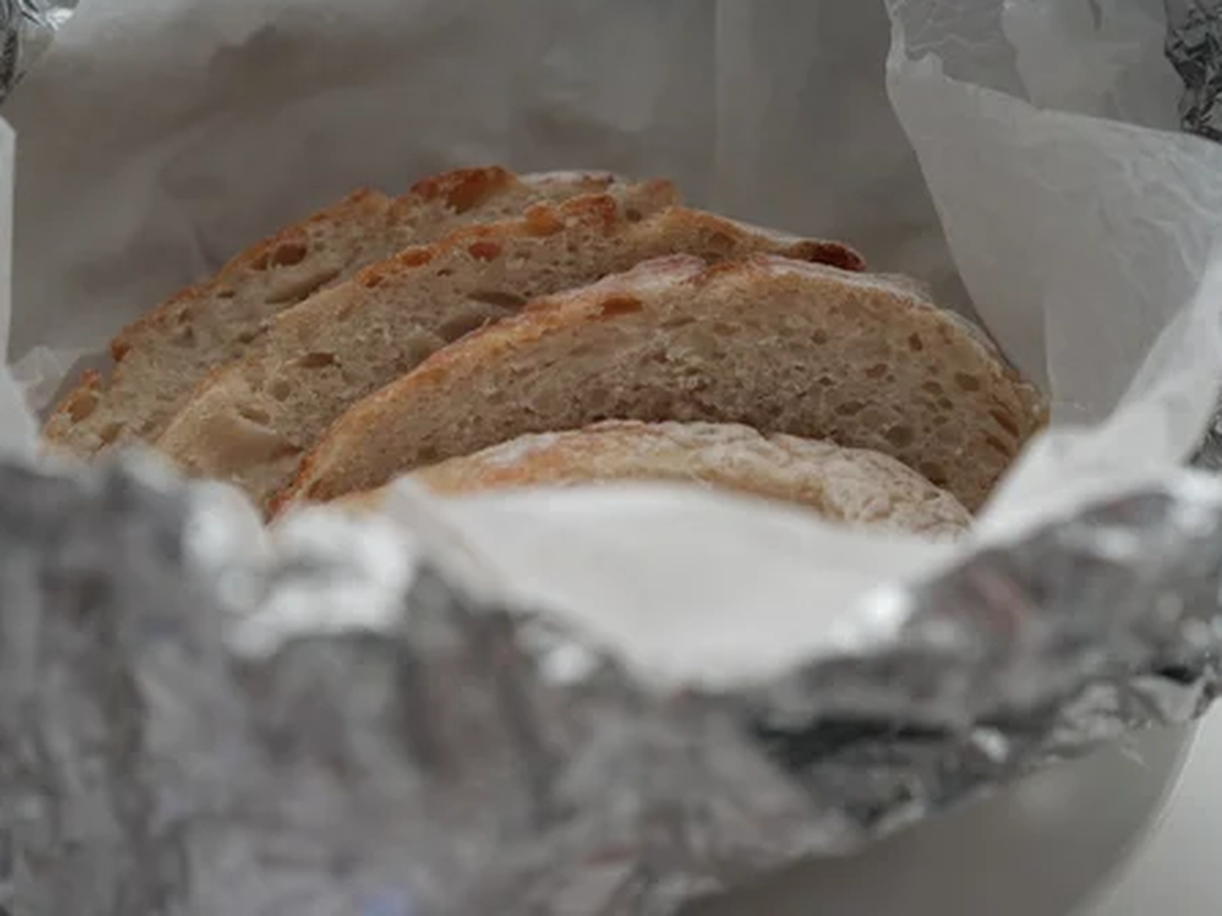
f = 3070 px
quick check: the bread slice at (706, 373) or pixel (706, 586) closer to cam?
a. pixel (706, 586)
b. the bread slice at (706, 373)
a.
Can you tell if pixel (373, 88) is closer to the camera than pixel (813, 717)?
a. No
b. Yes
a.
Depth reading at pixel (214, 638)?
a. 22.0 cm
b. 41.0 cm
b.
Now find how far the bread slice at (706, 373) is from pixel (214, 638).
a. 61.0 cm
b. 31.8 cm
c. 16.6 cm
c.
